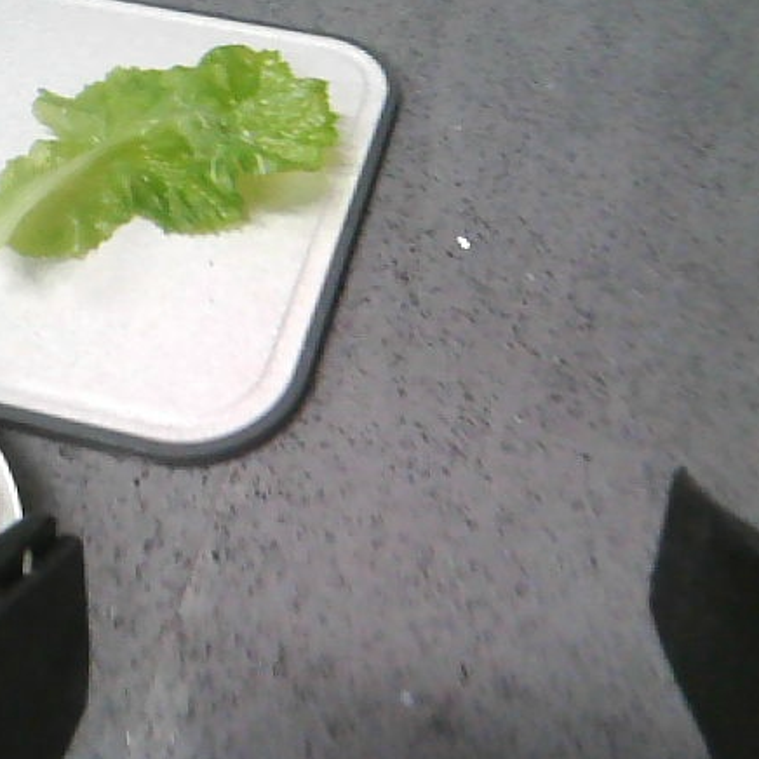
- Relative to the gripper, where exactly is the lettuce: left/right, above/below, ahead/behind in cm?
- I'd say 8.6 centimetres left, 1.9 centimetres up and 26.6 centimetres forward.
